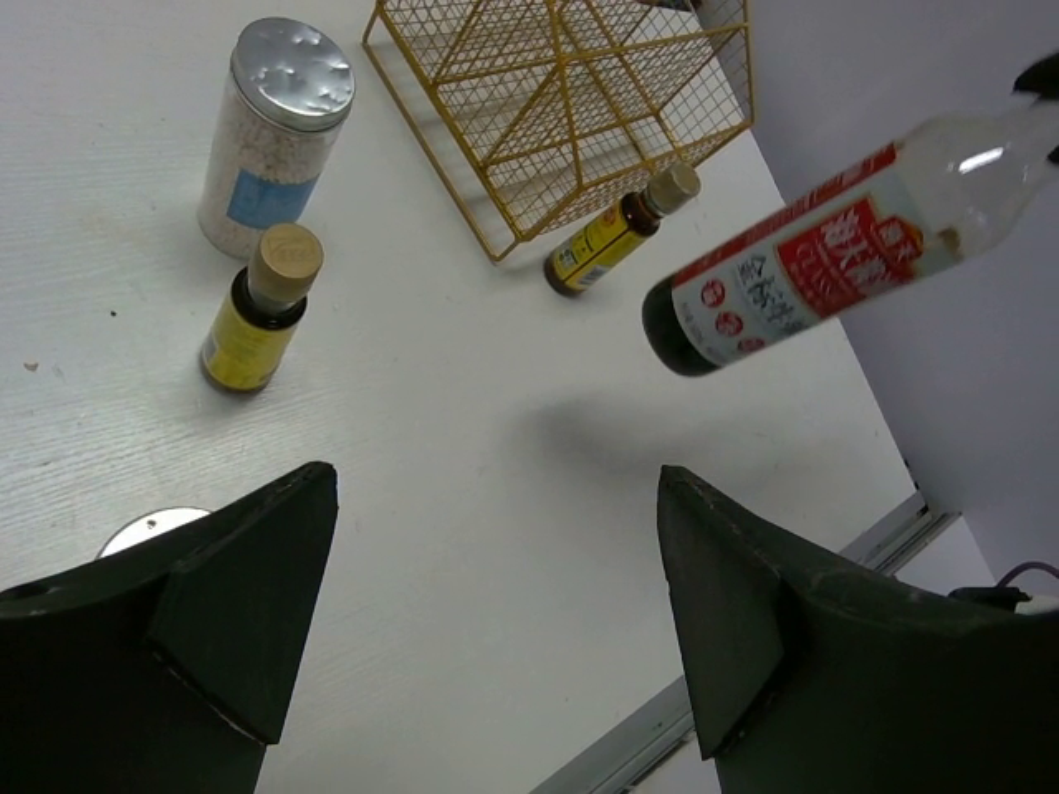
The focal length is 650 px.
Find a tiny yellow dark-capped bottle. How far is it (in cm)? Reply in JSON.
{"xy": [267, 301], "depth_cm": 29.7}
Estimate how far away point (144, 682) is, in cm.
7.6
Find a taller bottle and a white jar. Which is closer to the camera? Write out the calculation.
Taller bottle: at (929, 202), depth ≈ 27.0 cm
White jar: at (288, 86), depth ≈ 30.7 cm
Compare the depths: 27.0 < 30.7
Answer: taller bottle
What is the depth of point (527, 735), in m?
0.43
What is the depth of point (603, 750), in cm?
46.0
